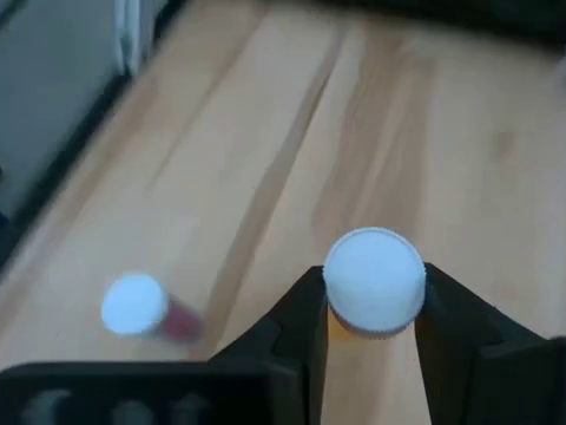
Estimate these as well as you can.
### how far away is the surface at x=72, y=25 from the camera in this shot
The camera is 139.2 centimeters from the surface at x=72, y=25.

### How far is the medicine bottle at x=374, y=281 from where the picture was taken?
Around 9.6 centimeters.

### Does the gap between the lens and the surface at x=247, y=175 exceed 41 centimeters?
No.

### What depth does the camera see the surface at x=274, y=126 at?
Its depth is about 27.0 centimeters.

